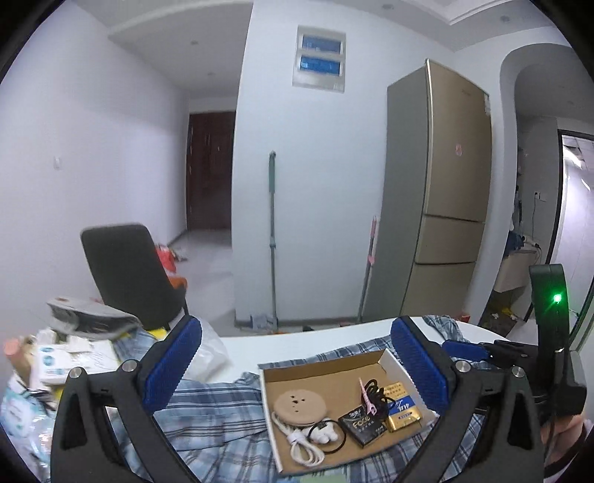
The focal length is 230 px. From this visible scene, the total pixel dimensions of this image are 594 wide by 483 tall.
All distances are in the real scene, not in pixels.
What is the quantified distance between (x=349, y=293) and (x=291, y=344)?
119.3cm

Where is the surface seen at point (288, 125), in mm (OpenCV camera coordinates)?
(-47, -730, 1188)

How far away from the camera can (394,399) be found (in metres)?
0.29

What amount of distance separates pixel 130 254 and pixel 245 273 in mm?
813

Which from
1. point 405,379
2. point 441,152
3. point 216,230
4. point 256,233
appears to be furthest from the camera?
point 216,230

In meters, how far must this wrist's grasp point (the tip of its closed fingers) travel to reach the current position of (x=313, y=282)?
1.40

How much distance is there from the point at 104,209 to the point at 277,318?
1.77 meters

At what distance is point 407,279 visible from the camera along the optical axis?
1.11 metres

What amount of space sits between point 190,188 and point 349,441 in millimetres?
4133

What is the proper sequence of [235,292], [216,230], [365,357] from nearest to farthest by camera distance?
[365,357] → [235,292] → [216,230]

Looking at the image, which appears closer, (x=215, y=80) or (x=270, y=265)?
(x=270, y=265)

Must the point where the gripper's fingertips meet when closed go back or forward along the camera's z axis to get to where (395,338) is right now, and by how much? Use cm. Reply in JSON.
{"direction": "back", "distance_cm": 2.8}

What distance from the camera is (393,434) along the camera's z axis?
0.24 m

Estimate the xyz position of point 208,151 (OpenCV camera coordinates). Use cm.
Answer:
(-151.9, -169.8, 344.7)

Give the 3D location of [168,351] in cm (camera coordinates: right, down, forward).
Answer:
(-5.0, 3.9, 7.2)

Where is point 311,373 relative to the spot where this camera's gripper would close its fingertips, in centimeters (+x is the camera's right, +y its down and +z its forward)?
(2.6, 18.1, 22.8)

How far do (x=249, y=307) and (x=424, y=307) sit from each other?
1125 millimetres

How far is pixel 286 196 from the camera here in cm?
132.2

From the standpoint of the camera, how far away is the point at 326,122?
1204mm

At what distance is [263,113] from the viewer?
1143 mm

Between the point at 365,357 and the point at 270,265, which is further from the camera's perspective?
the point at 270,265

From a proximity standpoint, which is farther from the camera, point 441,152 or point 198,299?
point 198,299

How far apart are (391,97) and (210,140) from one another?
321.9cm

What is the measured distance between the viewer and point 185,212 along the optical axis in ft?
12.09

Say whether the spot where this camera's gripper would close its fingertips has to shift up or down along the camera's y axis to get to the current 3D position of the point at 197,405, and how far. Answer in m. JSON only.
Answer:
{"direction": "down", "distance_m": 0.177}

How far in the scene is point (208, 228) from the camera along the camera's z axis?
3.88 m

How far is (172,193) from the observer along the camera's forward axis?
10.041ft
